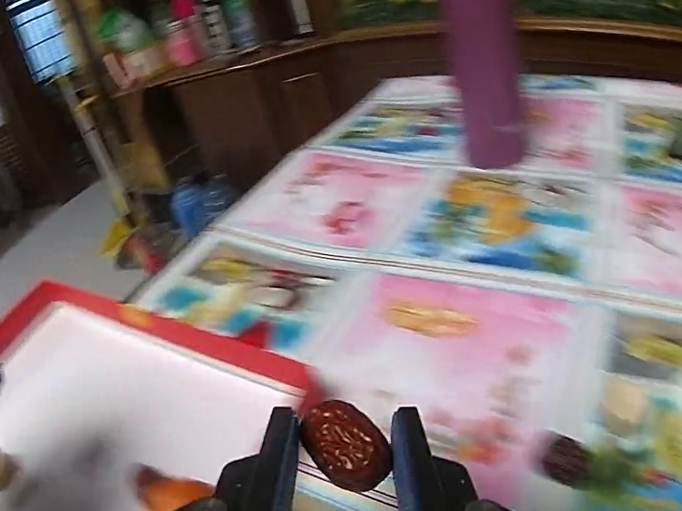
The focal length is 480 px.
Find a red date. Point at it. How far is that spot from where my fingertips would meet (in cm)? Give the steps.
Where the fingertips would meet: pixel (344, 436), depth ≈ 12.9 cm
Red date: pixel (346, 445), depth ≈ 11.5 cm
Ahead = object depth - fingertip depth = 11.5 - 12.9 = -1.4 cm
Right of the fingertips ≈ 0.1 cm
Down from the fingertips ≈ -0.1 cm
Straight-line distance = √(ahead² + right² + down²) = √((-1.4)² + 0.1² + (-0.1)²) = 1.4 cm
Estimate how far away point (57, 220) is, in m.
2.85
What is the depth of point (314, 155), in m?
0.46
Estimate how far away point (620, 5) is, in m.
0.86
